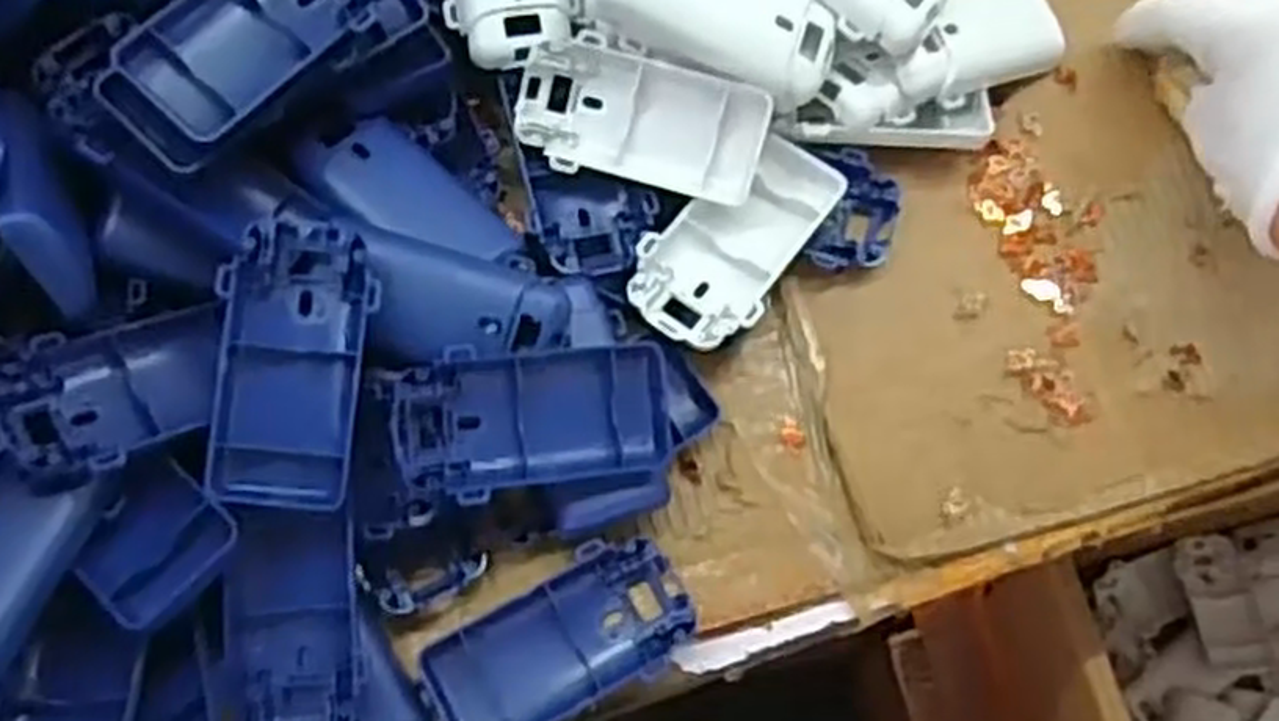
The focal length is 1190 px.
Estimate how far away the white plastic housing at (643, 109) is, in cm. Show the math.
Opposite edges: (520, 86), (764, 145)
Physical size ≈ 9.8 cm
Size in the image = √((764 - 520)² + (145 - 86)²) = 251 px
Depth = focal length × physical size / size in the image = 1190 × 9.8 / 251 = 46.5 cm
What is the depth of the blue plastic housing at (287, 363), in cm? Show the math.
Opposite edges: (298, 219), (265, 506)
Physical size ≈ 9.9 cm
Size in the image = √((298 - 265)² + (506 - 219)²) = 289 px
Depth = focal length × physical size / size in the image = 1190 × 9.9 / 289 = 40.8 cm
